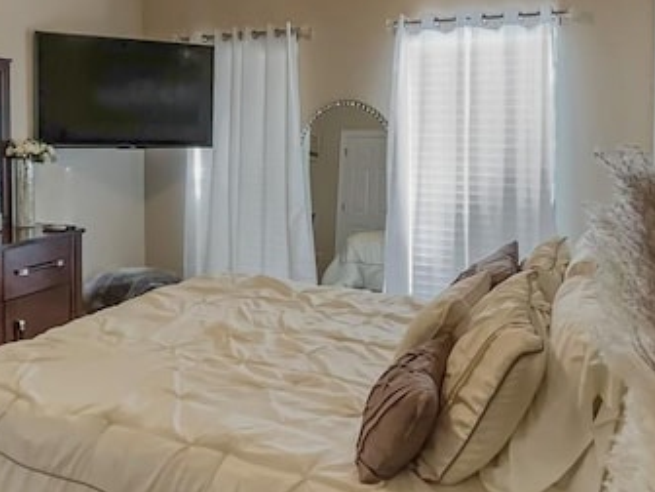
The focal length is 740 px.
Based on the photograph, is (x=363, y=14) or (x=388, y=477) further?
(x=363, y=14)

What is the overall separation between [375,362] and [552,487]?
920mm

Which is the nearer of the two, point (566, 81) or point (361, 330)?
point (361, 330)

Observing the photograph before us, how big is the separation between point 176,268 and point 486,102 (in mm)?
2319

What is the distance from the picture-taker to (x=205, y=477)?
1.51 meters

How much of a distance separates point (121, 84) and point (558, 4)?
2.43 metres

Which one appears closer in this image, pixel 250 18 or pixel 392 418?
pixel 392 418

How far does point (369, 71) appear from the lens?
4.26 meters

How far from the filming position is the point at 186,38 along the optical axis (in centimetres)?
476

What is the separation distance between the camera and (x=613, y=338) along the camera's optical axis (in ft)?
1.98

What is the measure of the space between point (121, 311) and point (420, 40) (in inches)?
90.3

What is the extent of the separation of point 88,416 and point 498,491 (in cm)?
93

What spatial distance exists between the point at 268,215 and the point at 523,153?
5.17 ft

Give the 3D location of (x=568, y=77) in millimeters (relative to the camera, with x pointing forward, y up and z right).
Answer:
(3823, 856, 1217)

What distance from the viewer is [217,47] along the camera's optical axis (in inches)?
183

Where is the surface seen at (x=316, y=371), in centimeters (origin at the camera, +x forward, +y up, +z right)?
(212, -36, -3)

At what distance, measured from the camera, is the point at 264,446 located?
1.56 metres

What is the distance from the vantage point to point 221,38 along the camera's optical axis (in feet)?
15.1

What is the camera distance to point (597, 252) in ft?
2.03

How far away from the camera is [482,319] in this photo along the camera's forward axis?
1689 mm

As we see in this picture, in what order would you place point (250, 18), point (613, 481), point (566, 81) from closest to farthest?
point (613, 481) → point (566, 81) → point (250, 18)

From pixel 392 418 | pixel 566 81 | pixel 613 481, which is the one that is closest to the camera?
pixel 613 481

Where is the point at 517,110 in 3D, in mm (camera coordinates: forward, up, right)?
(3845, 695, 969)
